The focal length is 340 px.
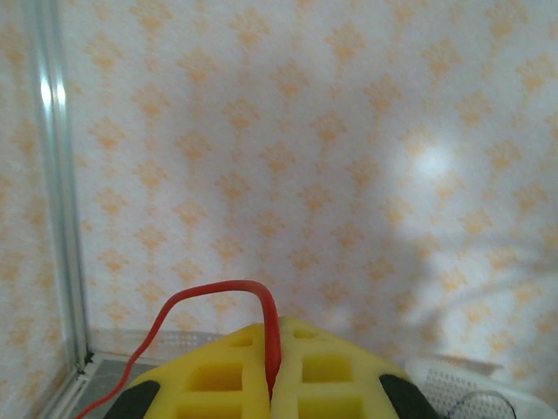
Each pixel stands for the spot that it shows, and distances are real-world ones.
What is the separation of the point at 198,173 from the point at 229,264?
18.3cm

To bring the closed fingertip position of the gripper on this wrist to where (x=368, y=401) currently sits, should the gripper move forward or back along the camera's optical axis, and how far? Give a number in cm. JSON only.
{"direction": "back", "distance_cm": 3.7}

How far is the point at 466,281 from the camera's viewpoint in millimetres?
642

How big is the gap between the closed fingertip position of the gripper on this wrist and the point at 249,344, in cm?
1.8

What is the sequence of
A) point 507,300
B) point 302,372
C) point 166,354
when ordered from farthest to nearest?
point 166,354 → point 507,300 → point 302,372

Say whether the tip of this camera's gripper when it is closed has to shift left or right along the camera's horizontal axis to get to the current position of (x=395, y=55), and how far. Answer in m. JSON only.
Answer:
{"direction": "right", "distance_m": 0.176}

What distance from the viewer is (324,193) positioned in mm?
588

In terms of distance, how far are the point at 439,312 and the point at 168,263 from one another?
0.538m

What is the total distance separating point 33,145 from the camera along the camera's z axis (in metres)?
0.520

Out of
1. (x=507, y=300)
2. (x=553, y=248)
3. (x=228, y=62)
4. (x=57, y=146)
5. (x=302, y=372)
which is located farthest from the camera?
(x=507, y=300)

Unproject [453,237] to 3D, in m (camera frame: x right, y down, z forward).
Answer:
(0.320, 0.049, 0.609)

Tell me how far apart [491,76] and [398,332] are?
0.490 metres

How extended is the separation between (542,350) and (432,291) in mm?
281

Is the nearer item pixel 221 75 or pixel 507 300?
pixel 221 75

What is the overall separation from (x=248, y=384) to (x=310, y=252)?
0.576m

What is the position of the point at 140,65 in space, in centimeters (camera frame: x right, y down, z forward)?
(-20.4, -22.1, 51.9)

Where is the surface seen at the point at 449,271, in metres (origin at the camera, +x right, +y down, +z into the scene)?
(0.326, 0.115, 0.635)

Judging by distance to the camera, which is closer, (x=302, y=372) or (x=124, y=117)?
(x=302, y=372)

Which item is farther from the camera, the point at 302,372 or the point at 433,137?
the point at 433,137

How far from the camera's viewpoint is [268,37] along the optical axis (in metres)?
0.498

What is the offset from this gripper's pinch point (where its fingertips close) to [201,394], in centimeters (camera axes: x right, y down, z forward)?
(-1.4, -0.2, -3.4)

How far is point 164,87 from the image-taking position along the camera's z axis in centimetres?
53.1

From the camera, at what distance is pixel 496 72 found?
50.2 centimetres

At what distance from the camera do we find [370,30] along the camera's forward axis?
0.489 metres

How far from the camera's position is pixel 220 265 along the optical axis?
0.653 m

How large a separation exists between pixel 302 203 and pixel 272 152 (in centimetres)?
10.4

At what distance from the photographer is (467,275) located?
25.07 inches
